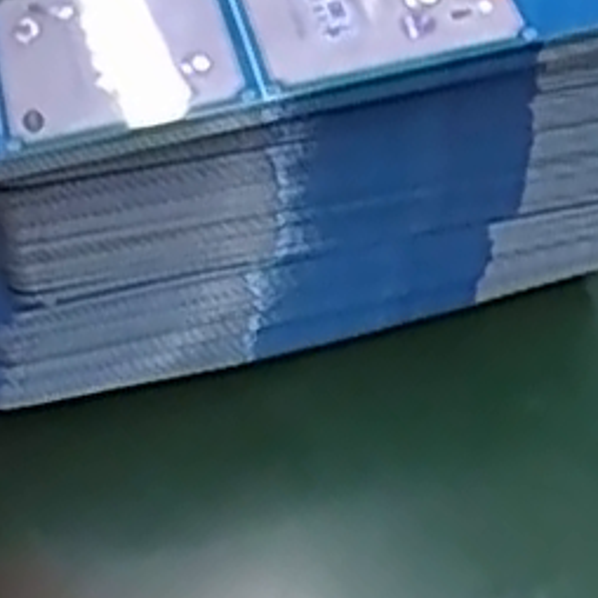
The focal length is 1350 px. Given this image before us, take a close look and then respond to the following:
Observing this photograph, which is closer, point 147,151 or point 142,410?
point 147,151

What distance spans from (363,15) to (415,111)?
0.113 ft

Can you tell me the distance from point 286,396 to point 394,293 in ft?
0.181

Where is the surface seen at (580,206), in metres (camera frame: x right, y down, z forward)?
(0.103, -0.034, 0.493)

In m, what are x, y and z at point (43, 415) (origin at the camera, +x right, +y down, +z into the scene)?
(-0.092, 0.043, 0.497)

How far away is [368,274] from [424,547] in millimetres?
102

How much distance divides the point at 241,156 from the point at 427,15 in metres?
0.074

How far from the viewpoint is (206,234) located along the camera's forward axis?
470 millimetres

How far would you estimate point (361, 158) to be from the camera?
17.99 inches

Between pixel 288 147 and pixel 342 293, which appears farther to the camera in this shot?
pixel 342 293

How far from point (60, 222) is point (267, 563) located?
13.1 centimetres

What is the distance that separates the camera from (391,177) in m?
0.466

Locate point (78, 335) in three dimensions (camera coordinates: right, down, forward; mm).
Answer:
(-77, 13, 486)

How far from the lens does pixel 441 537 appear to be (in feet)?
1.495

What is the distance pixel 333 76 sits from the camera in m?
0.429

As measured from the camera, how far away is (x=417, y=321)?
1.668ft

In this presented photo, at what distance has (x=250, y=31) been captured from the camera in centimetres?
44.2

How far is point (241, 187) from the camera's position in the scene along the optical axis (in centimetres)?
45.7

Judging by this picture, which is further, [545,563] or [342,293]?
[342,293]

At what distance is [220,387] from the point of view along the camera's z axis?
0.502 meters

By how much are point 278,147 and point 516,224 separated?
0.100 metres
